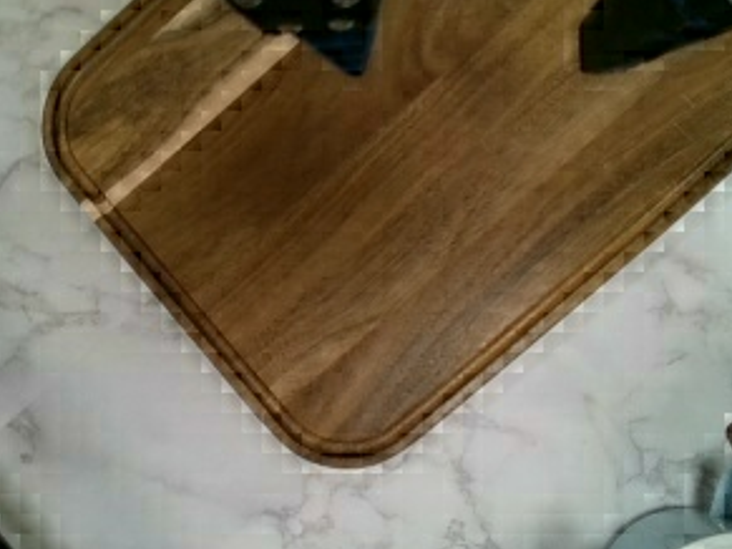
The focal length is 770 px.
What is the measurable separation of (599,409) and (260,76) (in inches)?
11.07

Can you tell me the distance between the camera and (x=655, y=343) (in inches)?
18.14

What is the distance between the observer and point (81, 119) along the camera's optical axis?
47.9cm

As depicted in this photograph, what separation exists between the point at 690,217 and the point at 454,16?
18.1 centimetres

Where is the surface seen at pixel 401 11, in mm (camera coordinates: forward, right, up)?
(467, 21, 158)

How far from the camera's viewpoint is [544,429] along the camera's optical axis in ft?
1.507

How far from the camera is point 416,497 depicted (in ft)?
1.506

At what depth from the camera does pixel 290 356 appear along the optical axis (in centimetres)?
45.3

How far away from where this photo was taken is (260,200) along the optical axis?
0.460 meters

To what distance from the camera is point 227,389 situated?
466mm

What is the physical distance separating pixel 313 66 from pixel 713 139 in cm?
23.6

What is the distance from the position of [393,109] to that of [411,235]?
0.249ft

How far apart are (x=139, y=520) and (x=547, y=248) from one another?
291 mm

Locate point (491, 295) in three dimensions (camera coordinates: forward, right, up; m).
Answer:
(0.452, 0.072, -0.012)

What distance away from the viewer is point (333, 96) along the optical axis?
463 mm

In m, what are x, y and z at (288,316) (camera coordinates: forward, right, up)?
(0.455, -0.046, -0.024)

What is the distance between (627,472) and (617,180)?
0.551 feet

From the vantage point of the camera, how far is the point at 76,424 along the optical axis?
46.9 cm
